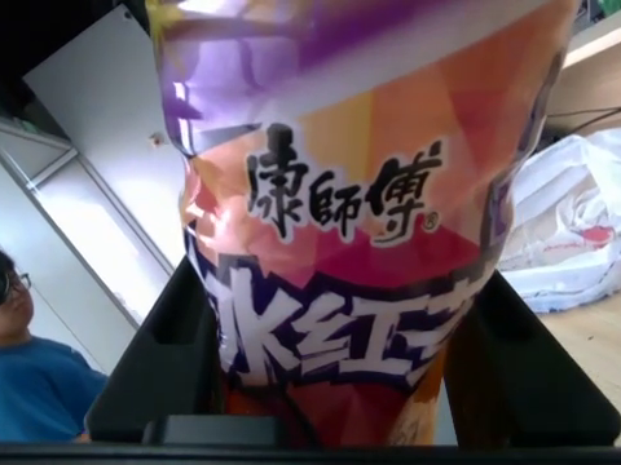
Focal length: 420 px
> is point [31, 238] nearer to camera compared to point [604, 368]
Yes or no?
no
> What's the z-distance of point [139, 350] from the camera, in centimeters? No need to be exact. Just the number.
8
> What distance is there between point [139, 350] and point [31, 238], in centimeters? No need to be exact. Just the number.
273
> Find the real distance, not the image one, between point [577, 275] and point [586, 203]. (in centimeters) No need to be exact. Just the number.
21
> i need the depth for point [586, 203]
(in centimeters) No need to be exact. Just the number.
58
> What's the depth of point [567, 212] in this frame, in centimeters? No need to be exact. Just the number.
60
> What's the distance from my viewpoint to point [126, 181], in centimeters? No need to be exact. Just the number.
362
